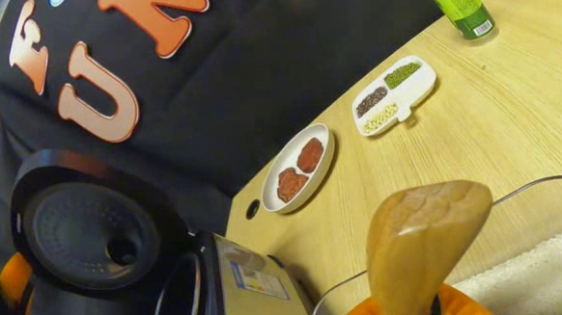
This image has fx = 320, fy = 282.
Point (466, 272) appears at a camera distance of 0.217 metres.
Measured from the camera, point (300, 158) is 0.631 metres away.
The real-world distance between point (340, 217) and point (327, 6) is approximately 0.485 metres.
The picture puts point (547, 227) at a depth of 0.172 metres.
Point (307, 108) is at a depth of 0.755 metres.
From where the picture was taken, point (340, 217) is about 0.438 metres away.
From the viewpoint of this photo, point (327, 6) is 0.588 metres away.
